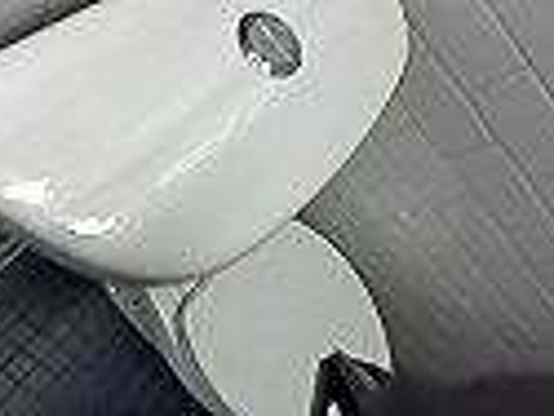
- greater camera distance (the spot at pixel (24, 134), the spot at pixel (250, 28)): spot at pixel (250, 28)
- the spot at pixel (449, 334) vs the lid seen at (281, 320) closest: lid seen at (281, 320)
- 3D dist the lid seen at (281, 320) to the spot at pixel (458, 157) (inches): 15.0
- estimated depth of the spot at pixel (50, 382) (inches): 33.9
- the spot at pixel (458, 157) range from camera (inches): 23.3
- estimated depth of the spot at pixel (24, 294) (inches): 34.5
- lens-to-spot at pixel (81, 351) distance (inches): 35.8
